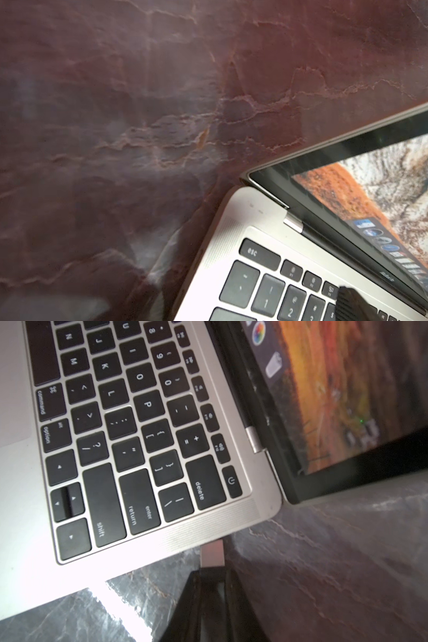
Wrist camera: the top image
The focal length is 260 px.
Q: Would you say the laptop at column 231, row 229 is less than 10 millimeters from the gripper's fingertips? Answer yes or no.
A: no
